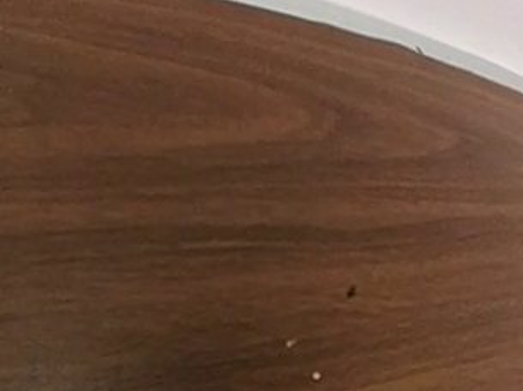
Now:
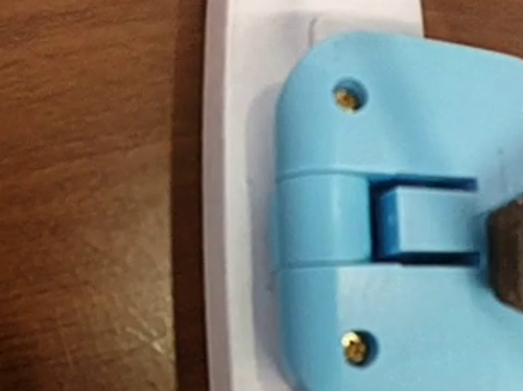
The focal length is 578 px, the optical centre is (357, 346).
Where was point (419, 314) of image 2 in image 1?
moved
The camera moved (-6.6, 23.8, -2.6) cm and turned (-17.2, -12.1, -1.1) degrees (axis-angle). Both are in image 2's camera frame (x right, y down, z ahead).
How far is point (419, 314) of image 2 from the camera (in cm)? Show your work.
Match in image 1: it moved, so can't triangulate
Depth: about 9.2 cm
